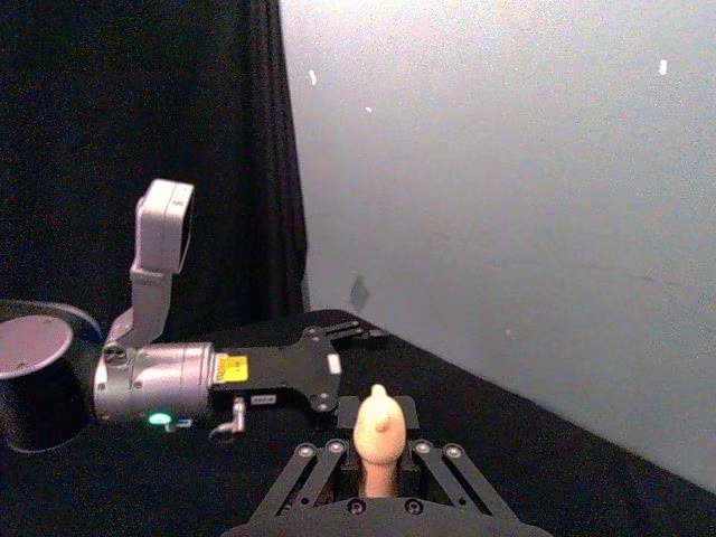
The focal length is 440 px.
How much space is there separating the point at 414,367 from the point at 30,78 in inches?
29.36

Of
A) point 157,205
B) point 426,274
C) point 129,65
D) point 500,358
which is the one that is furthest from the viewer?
point 129,65

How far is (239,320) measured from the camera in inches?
38.07

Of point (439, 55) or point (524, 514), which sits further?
point (439, 55)

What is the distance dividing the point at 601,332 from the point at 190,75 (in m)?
0.81

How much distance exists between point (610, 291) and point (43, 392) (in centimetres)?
48.4

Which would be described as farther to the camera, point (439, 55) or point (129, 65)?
point (129, 65)

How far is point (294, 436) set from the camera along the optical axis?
0.49 meters

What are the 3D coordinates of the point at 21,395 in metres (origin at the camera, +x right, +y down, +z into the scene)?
(-0.210, 0.080, 0.274)

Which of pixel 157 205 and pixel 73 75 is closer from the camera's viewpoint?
pixel 157 205

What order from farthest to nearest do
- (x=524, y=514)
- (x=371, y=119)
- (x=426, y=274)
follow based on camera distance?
(x=371, y=119), (x=426, y=274), (x=524, y=514)

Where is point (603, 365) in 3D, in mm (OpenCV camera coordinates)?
(258, 100, 454)

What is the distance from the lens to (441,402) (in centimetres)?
54.1

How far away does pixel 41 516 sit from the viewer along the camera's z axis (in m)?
0.39

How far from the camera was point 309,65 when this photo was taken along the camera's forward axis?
2.778ft

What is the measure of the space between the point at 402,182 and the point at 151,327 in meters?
0.47

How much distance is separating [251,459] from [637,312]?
0.41m

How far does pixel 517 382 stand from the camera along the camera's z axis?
55.1 centimetres

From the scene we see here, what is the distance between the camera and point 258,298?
988mm

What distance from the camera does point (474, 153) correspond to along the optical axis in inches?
21.62

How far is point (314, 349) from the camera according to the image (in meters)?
0.36

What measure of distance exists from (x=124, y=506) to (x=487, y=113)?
56.0cm

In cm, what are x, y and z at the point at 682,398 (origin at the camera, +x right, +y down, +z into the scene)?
(29.7, 11.8, 39.6)
